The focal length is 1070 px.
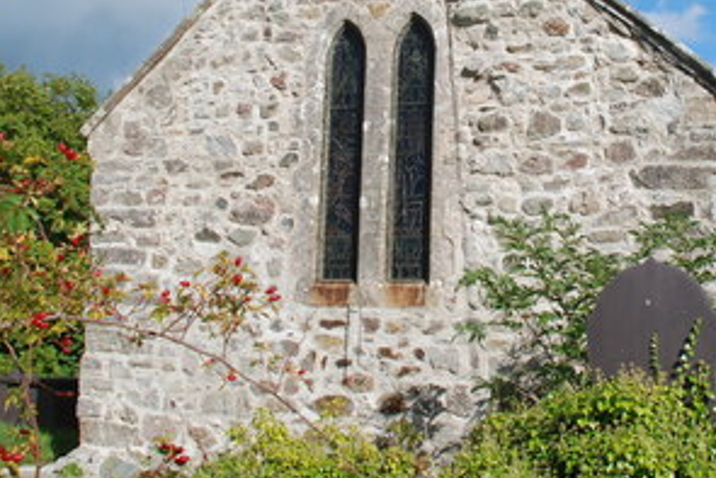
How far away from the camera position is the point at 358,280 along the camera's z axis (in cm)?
1100

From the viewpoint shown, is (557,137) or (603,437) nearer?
(603,437)

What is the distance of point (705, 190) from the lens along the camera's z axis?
9.51 metres

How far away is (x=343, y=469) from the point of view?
29.2 feet

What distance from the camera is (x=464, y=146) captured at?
10.6 meters

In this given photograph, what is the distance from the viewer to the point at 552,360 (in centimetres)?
978

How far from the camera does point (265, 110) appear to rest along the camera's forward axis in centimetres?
1166

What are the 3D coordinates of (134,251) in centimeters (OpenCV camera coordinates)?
(-238, 11, 1219)

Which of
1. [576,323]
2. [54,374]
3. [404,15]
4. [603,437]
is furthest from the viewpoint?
[54,374]

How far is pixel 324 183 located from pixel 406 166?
0.92 meters

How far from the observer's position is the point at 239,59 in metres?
11.9

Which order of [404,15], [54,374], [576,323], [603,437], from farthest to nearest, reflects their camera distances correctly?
[54,374], [404,15], [576,323], [603,437]

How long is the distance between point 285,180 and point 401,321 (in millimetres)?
2003

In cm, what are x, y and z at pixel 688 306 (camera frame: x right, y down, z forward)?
(260, 55, 826)

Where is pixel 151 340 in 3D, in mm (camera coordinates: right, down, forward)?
(-2107, 1035, 11785)

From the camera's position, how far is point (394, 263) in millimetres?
10989

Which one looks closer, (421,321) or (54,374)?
(421,321)

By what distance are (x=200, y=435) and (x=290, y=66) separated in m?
3.96

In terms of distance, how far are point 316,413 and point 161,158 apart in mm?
3329

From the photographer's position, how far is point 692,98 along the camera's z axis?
9.65 meters

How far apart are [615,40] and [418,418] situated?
13.6ft

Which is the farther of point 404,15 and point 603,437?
point 404,15

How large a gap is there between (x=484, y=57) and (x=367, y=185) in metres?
1.78
